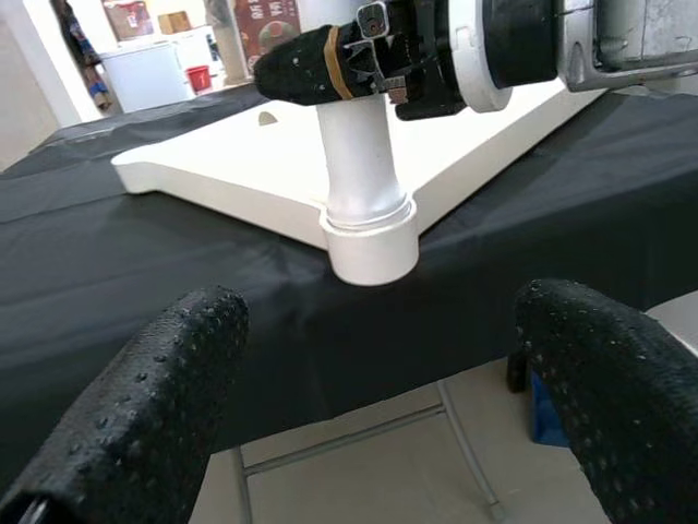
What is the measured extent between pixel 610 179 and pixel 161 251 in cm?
31.3

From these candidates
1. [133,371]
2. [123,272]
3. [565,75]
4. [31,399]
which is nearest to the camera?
[133,371]

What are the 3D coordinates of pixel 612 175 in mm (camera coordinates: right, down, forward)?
(173, -57, 296)

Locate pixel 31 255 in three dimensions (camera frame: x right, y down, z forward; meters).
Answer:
(-0.255, -0.004, 0.352)

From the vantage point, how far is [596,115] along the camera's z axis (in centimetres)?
40.7

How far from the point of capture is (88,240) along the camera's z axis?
1.192 ft

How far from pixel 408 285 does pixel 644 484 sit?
176mm

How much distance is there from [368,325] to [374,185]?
0.241 ft

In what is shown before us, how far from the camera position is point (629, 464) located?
0.06 meters

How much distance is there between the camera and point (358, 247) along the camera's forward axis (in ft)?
0.76

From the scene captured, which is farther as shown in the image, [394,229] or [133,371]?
[394,229]

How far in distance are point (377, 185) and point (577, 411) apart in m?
0.16

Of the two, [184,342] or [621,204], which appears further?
[621,204]

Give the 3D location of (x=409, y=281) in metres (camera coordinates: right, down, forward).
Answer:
(0.030, 0.011, 0.236)

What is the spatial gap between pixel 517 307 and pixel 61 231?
41.5 centimetres

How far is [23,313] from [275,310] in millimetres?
162

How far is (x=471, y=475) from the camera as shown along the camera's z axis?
0.83m

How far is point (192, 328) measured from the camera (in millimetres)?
79

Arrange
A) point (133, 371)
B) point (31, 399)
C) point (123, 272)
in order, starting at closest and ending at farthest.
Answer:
point (133, 371), point (31, 399), point (123, 272)

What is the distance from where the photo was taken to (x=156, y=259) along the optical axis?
315 millimetres

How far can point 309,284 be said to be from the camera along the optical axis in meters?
0.26

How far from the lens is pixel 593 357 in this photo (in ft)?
0.24

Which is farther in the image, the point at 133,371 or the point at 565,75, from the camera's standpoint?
the point at 565,75
